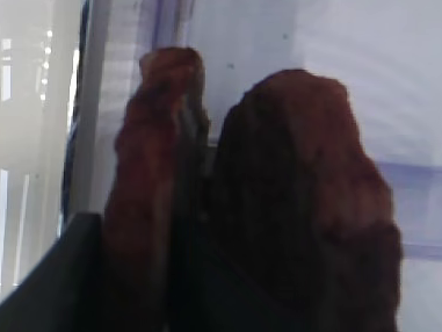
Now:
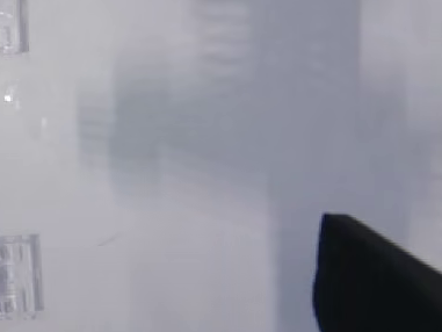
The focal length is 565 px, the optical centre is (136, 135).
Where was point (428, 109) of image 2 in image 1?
out of view
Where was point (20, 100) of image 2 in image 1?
out of view
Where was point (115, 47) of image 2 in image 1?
out of view
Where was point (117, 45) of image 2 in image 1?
out of view
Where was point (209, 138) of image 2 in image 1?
out of view
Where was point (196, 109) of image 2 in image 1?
out of view
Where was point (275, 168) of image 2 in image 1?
out of view
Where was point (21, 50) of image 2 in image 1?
out of view
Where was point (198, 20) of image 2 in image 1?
out of view
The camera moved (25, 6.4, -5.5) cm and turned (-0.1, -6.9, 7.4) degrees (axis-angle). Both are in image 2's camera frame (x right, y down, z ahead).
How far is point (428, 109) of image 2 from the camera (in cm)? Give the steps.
In image 1: out of view, so can't triangulate
Depth by eye ≈ 25.9 cm
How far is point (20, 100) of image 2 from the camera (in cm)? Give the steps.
In image 1: out of view, so can't triangulate
Depth by eye ≈ 25.6 cm
